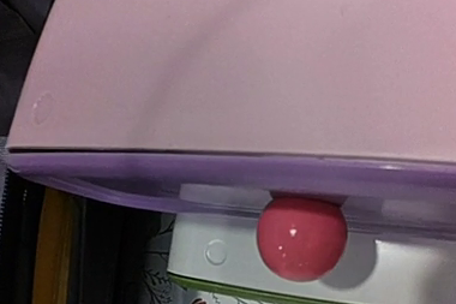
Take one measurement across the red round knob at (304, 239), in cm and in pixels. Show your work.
True size ≈ 2.2 cm
Opposite edges: (257, 236), (346, 242)
Apparent size = √((346 − 257)² + (242 − 236)²) = 89 px
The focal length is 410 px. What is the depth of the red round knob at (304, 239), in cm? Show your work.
Depth = focal length × true size ÷ apparent size = 410 × 2.2 ÷ 89 = 10.1 cm
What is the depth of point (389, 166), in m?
0.067
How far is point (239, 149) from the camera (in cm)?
7.7
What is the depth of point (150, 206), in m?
0.148
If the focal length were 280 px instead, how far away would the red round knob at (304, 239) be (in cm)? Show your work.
Depth = focal length × true size ÷ apparent size = 280 × 2.2 ÷ 89 = 6.9 cm
